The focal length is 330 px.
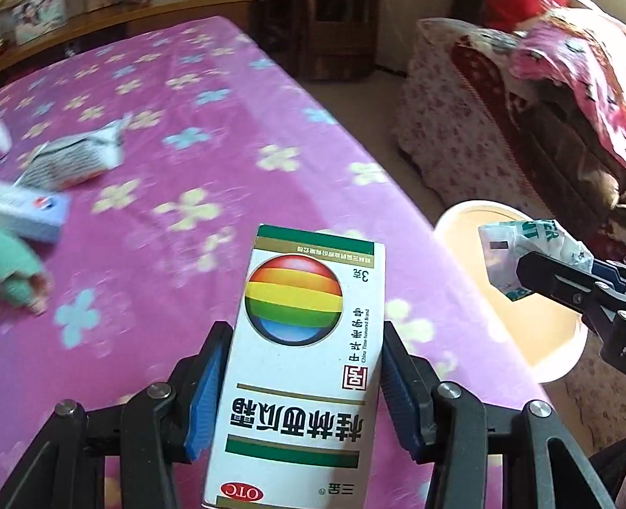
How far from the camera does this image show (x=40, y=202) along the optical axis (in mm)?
181

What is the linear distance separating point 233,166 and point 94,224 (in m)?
0.129

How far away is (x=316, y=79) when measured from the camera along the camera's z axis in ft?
4.339

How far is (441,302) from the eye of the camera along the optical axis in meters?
0.214

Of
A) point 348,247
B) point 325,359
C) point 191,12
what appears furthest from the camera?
point 191,12

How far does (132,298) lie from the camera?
0.185 metres

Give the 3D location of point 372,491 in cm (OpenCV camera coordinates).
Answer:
(3.4, 12.7, 13.8)

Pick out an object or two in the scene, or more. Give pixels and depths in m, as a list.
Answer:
- white medicine box (295, 412): 0.090 m
- magenta flowered bedspread (174, 137): 0.285 m

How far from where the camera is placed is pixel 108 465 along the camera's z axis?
4.85 inches

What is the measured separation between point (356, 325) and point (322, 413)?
31mm

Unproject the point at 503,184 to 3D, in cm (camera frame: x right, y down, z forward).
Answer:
(44.8, -16.0, 65.2)

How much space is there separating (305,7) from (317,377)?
139.1 centimetres

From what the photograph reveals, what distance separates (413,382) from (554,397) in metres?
0.851

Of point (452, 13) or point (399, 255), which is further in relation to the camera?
point (452, 13)

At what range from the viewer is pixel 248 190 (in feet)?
0.828

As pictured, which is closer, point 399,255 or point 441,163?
point 399,255

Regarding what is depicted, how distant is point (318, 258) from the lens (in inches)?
4.62

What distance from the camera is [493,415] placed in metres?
0.071
